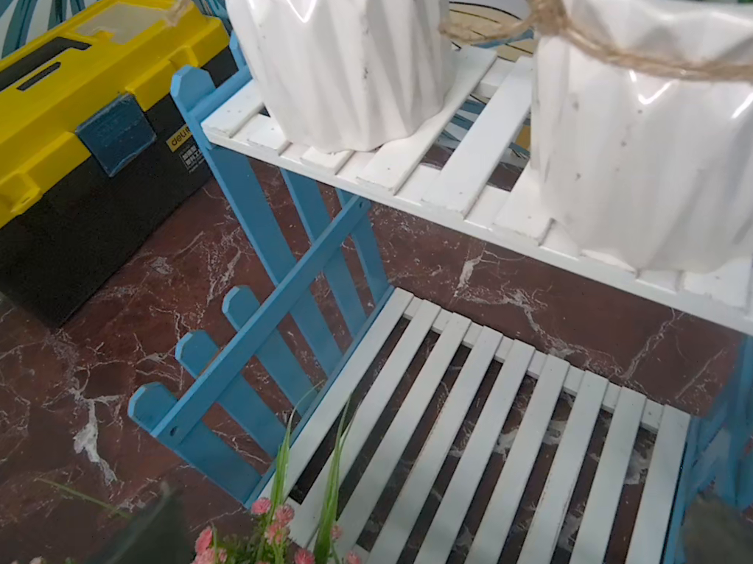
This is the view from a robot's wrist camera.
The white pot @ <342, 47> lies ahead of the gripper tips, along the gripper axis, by 13 cm.
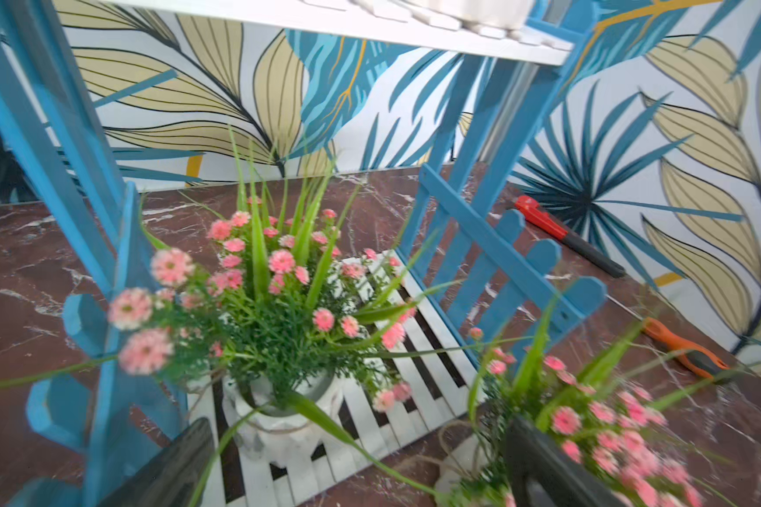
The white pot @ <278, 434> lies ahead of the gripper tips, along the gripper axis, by 6 cm.
